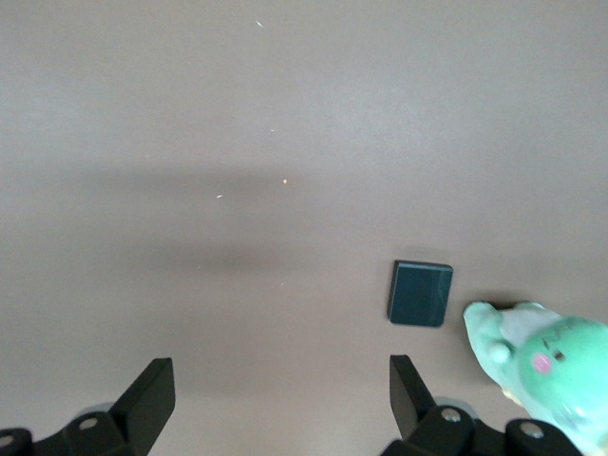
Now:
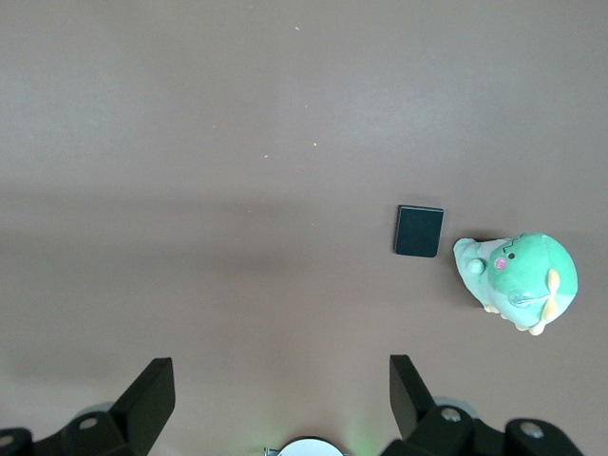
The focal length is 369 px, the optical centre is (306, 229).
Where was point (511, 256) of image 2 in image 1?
[558, 356]
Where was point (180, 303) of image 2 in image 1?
[108, 383]
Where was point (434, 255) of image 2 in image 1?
[439, 324]
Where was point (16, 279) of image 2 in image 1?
out of view
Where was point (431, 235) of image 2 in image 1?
[436, 299]
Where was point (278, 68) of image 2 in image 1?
[234, 78]
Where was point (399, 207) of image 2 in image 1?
[396, 264]
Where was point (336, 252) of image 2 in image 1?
[313, 319]
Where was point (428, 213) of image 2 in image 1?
[433, 272]
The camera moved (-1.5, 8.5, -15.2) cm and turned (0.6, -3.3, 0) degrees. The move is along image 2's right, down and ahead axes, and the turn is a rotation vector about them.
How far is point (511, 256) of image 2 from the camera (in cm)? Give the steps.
Same point in image 1: (558, 356)
Lens distortion: small
With the camera's turn undone = (558, 356) rotated by (-0.6, 3.3, 0) degrees = (592, 366)
Parallax in y = 366 - 256 = 110 px
Pixels from centre = 366 - 229 = 137 px
Depth = (focal length * move down - pixels from centre * move ahead) / parallax = (369 * 8.5 - 137 * (-15.2)) / 110 = (3136.5 - (-2082.4)) / 110 = 5218.9 / 110 = 47.4 cm
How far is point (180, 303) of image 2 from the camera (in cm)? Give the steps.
Same point in image 1: (108, 383)
Lens distortion: small
With the camera's turn undone = (108, 383) rotated by (-0.6, 3.3, 0) degrees = (134, 383)
Parallax in y = 383 - 303 = 80 px
Pixels from centre = 383 - 229 = 154 px
Depth = (focal length * move down - pixels from centre * move ahead) / parallax = (369 * 8.5 - 154 * (-15.2)) / 80 = (3136.5 - (-2340.8)) / 80 = 5477.3 / 80 = 68.5 cm
